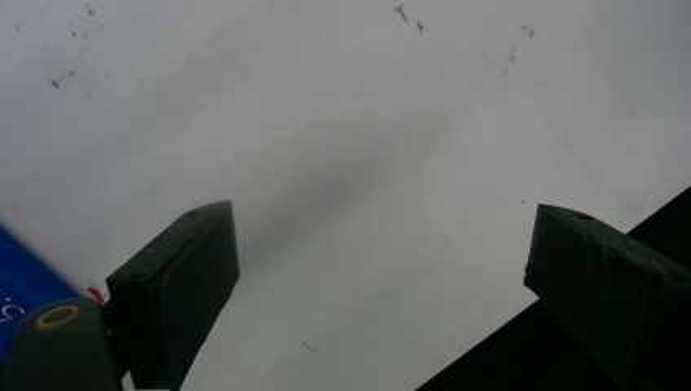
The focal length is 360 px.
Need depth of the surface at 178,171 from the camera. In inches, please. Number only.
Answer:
6.0
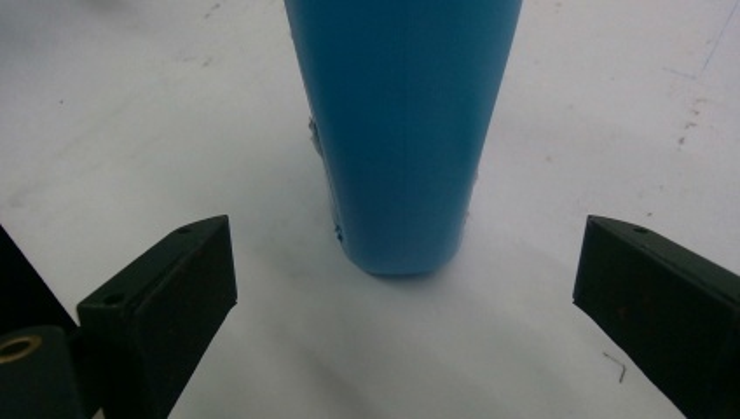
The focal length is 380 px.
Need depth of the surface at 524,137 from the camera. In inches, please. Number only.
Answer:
6.6
